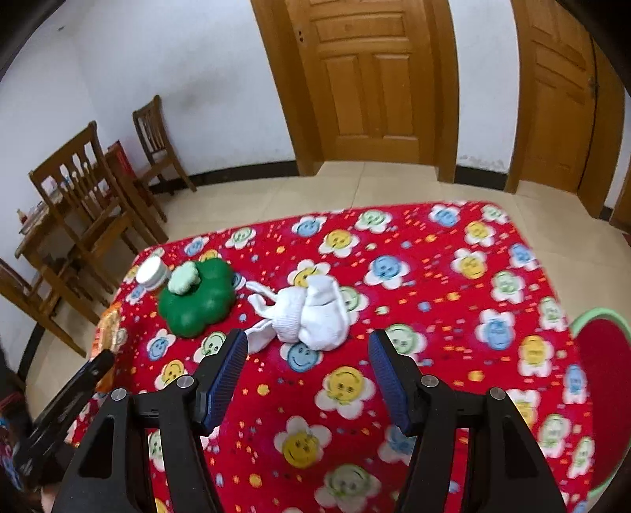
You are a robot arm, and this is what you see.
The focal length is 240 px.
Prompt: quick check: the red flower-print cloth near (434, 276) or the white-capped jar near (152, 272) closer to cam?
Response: the red flower-print cloth

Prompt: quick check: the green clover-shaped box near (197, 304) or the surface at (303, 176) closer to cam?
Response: the green clover-shaped box near (197, 304)

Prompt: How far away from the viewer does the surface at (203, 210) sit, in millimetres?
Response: 1562 millimetres

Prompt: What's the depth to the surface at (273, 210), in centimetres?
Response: 135.0 centimetres

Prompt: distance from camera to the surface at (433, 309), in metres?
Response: 0.181 metres

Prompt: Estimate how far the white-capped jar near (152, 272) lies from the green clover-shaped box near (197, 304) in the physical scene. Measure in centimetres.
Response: 7.9 centimetres

